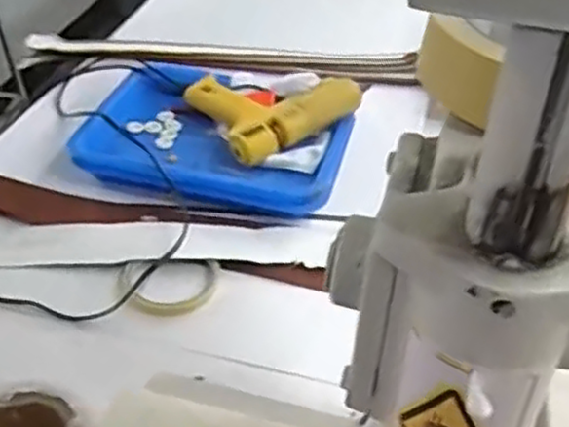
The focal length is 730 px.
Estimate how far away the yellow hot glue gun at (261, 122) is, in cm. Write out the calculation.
Opposite edges: (182, 96), (362, 97)
Actual size ≈ 21.6 cm
Size in the image = sqrt((362 - 182)^2 + (97 - 96)^2) = 180 px
Depth = focal length * actual size / size in the image = 730 * 21.6 / 180 = 87.6 cm
